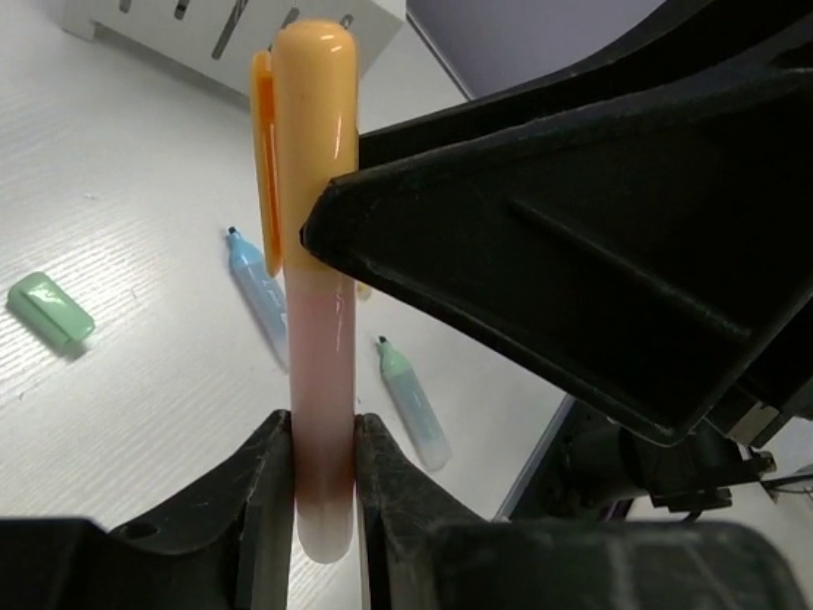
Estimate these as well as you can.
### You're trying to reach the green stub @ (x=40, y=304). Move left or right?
Left, I think.

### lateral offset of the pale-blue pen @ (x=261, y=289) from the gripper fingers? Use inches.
Around 2.0 inches left.

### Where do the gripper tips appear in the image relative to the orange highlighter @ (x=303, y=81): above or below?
The gripper tips appear below the orange highlighter @ (x=303, y=81) in the image.

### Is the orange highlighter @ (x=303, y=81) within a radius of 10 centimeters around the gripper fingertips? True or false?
true

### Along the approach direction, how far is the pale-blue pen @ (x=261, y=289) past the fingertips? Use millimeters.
I'd say 193 millimeters.

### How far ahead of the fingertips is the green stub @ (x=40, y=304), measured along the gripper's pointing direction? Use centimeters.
Something like 12.7 centimeters.

